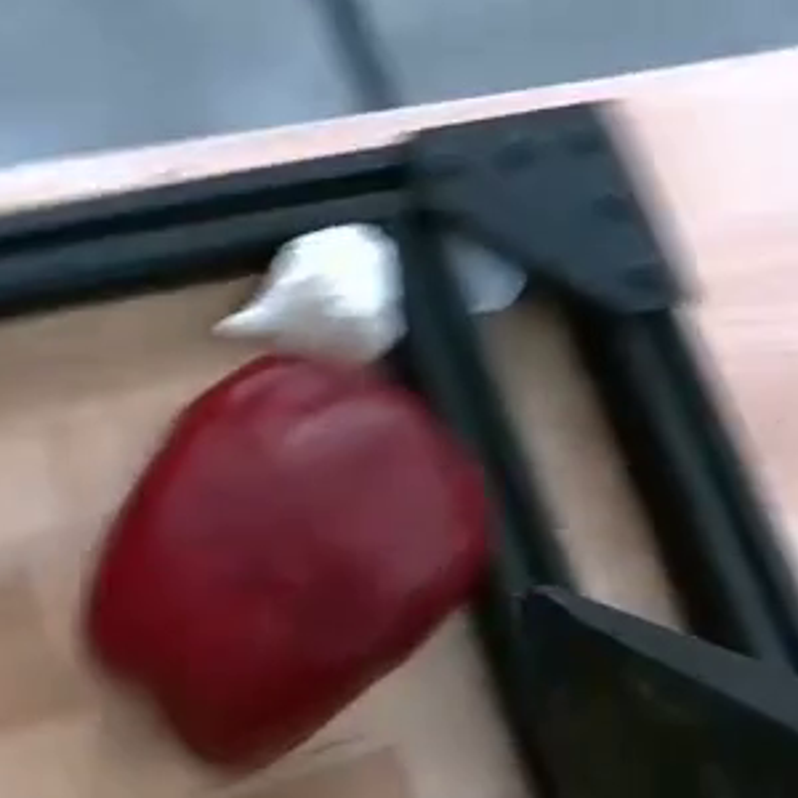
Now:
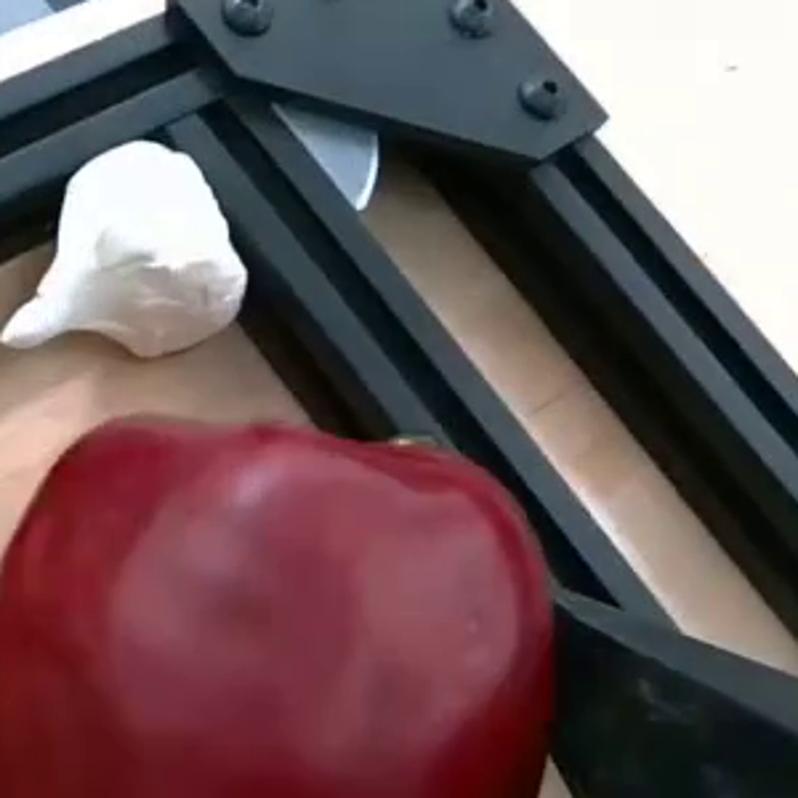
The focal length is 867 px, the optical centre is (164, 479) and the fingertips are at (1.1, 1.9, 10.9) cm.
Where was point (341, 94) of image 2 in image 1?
[503, 232]
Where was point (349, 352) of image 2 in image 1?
[451, 409]
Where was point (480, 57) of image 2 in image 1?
[606, 235]
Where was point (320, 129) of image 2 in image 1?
[484, 251]
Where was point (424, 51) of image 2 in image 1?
[569, 220]
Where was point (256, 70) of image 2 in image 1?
[444, 201]
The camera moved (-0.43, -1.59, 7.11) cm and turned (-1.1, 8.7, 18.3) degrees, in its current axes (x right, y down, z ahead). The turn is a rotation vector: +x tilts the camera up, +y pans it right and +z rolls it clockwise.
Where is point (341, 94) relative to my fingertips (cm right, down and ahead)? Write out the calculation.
Same point in image 1: (503, 232)
Lens distortion: small
Corrected for the turn = (503, 232) rotated by (1.1, -8.7, -18.3) degrees = (270, 153)
Disparity in x = 270 - 341 = -71 px
Pixels from centre = 270 - 164 = 106 px
Depth = (focal length * move right - pixels from centre * move ahead) / disparity = (867 * (-0.43) - 106 * 7.11) / (-71) = (-372.81 - 753.66) / (-71) = -1126.47 / (-71) = 15.9 cm
Right of the camera = (x - centre x) * depth / focal length = (341 - 164) * 15.9 / 867 = 3.2 cm
Down from the camera = (y - centre y) * depth / focal length = (94 - 479) * 15.9 / 867 = -7.1 cm
Offset = (right, down, depth) - fingertips = (3.2, -7.1, 15.9) - (1.1, 1.9, 10.9) = (2.1, -9.0, 5.0) cm
Would closing now pinch that exact spot? no
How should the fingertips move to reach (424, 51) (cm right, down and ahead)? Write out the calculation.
Same point in image 1: (569, 220)
Lens distortion: small
Corrected for the turn = (569, 220) rotated by (1.1, -8.7, -18.3) degrees = (325, 126)
Disparity in x = 325 - 424 = -99 px
Pixels from centre = 325 - 164 = 161 px
Depth = (focal length * move right - pixels from centre * move ahead) / disparity = (867 * (-0.43) - 161 * 7.11) / (-99) = (-372.81 - 1144.71) / (-99) = -1517.52 / (-99) = 15.3 cm
Right of the camera = (x - centre x) * depth / focal length = (424 - 164) * 15.3 / 867 = 4.6 cm
Down from the camera = (y - centre y) * depth / focal length = (51 - 479) * 15.3 / 867 = -7.6 cm
Offset = (right, down, depth) - fingertips = (4.6, -7.6, 15.3) - (1.1, 1.9, 10.9) = (3.5, -9.5, 4.4) cm
Would closing now pinch that exact spot? no
